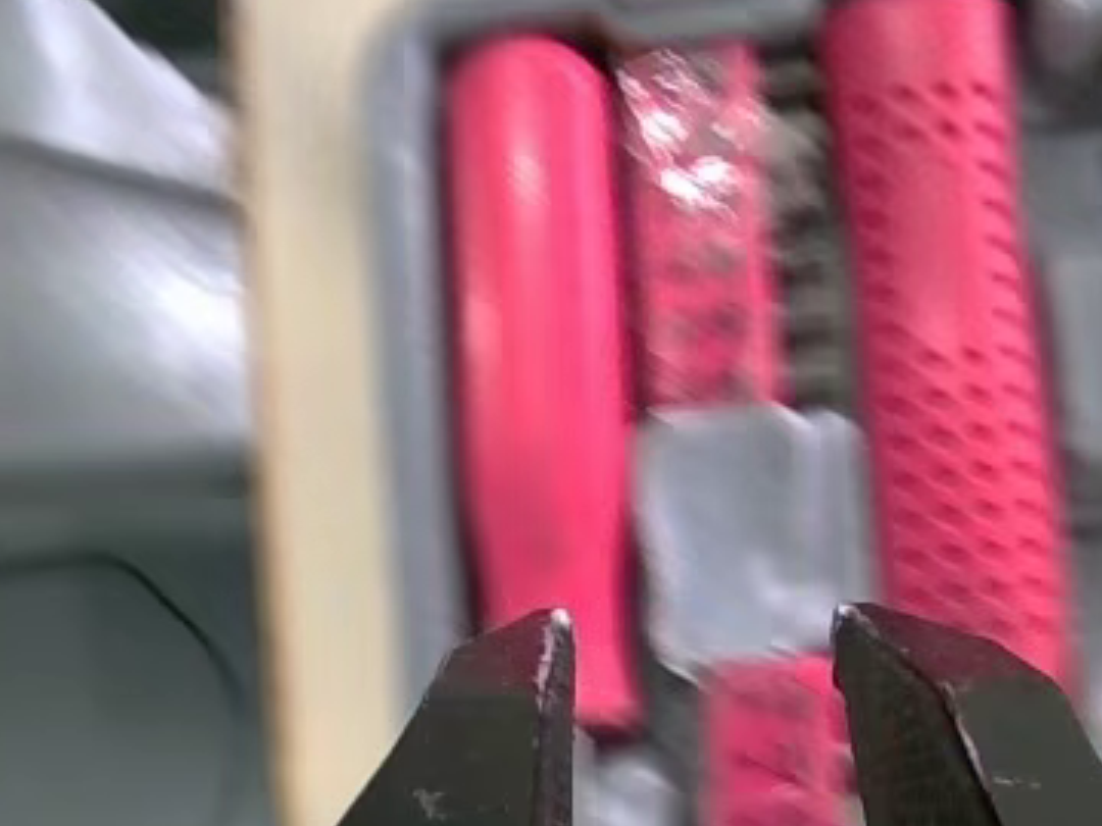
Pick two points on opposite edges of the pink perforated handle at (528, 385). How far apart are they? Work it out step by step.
True span ≈ 2.2 cm
Edges: (454, 389), (622, 381)
Span in the image = sqrt((622 - 454)^2 + (389 - 381)^2) = 168 px
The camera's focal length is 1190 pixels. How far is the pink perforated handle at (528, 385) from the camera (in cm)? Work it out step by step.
Depth = focal length * true span / span in the image = 1190 * 2.2 / 168 = 15.6 cm
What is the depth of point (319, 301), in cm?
17.1
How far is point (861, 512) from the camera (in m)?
0.149
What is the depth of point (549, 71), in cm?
15.1
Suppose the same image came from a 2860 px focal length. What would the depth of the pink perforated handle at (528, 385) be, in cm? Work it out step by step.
Depth = focal length * true span / span in the image = 2860 * 2.2 / 168 = 37.5 cm
